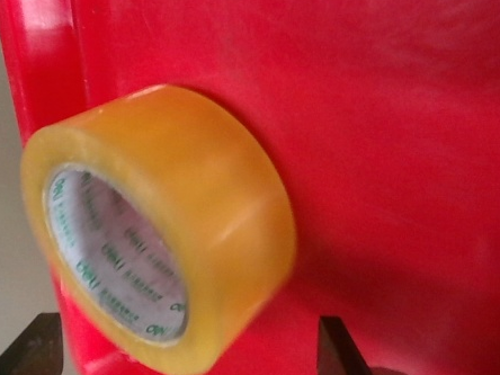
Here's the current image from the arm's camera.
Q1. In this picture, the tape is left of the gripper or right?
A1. left

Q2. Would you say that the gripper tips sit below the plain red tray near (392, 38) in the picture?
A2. yes

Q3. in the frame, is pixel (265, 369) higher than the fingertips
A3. no

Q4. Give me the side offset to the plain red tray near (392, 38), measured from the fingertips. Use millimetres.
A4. right: 60

